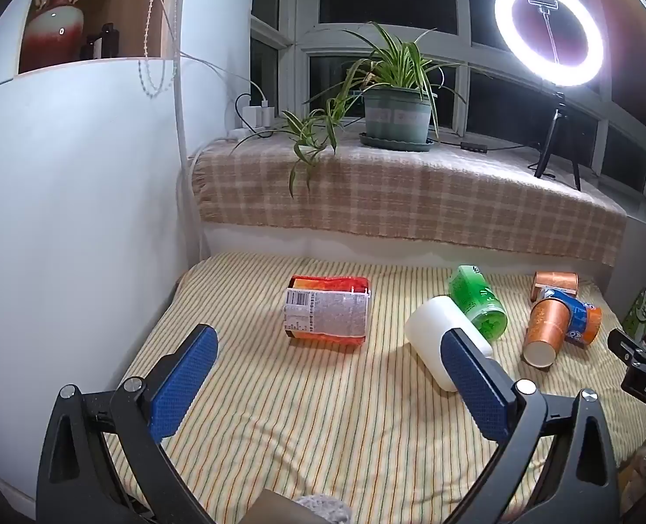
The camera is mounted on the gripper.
the spot at pixel <449, 148> ↔ the orange paper cup at <546, 330> distance (inches) = 17.0
depth of the spot at pixel <367, 286> (inches) = 12.1
the red-orange labelled cup at <328, 310> z distance from camera (inches) = 11.5
the potted plant at <398, 114> distance to camera (inches) = 16.3
the orange paper cup at <546, 330> distance to camera (inches) = 9.8
d(the red-orange labelled cup at <328, 310>, the green cup at <478, 302>) (inches) = 7.6
estimated depth of the green cup at <478, 302> (inches) = 11.8
viewer distance to the spot at pixel <449, 148> (inches) = 20.1
